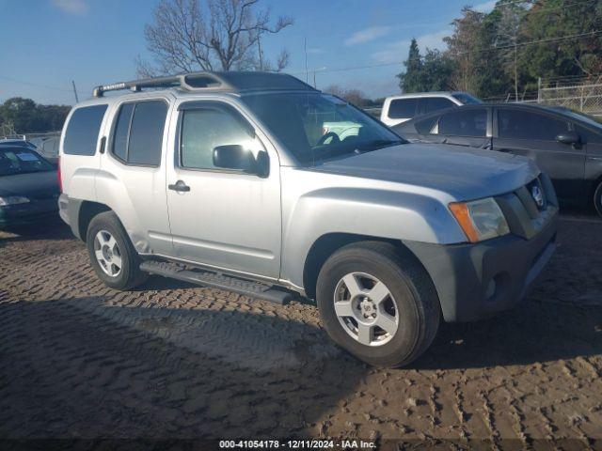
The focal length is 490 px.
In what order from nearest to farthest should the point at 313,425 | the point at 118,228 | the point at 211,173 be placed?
the point at 313,425, the point at 211,173, the point at 118,228

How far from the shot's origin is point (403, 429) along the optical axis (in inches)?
105

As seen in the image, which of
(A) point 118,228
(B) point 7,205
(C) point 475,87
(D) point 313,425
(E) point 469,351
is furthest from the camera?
(C) point 475,87

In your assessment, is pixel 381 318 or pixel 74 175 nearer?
pixel 381 318

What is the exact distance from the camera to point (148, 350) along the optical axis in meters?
3.77

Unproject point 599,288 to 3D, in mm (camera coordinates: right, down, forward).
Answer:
(2514, 535, 4164)

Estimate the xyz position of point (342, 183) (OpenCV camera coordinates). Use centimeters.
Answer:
(28, -28, 331)

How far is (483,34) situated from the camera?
137 feet

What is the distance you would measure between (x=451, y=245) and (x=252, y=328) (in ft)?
6.12

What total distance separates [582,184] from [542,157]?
621 millimetres

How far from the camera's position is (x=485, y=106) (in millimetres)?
7395

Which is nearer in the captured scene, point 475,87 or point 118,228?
point 118,228

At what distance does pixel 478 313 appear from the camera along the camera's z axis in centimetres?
300

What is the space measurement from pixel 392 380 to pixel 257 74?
9.68ft

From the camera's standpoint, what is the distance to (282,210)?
3.58 meters

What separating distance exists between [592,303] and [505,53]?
43.3 metres

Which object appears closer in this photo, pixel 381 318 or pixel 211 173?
pixel 381 318

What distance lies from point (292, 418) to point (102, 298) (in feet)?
9.66

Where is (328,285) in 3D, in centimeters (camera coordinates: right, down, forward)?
(19, 41, 339)

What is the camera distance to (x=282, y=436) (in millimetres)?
2689

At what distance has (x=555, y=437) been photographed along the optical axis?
8.24 ft

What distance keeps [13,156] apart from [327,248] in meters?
7.85

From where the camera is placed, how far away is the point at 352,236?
11.1 ft
